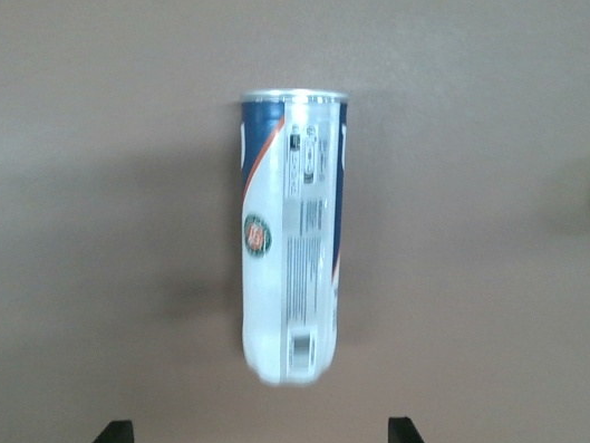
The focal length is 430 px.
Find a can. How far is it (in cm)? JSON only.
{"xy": [293, 129], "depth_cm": 26.1}
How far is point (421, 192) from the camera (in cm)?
33.9
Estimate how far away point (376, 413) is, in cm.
40.2
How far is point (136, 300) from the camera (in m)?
0.36
